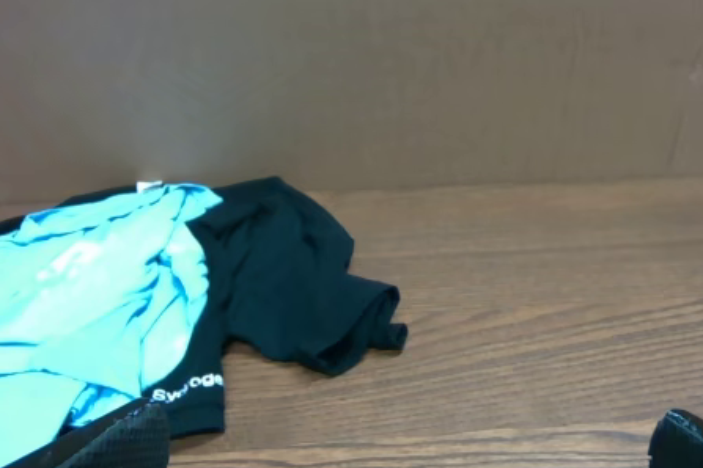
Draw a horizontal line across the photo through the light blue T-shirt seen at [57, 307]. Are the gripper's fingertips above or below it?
below
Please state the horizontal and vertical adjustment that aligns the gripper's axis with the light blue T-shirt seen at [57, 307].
left by 25.6 cm; down by 12.6 cm
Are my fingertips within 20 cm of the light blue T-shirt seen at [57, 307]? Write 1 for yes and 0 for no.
0
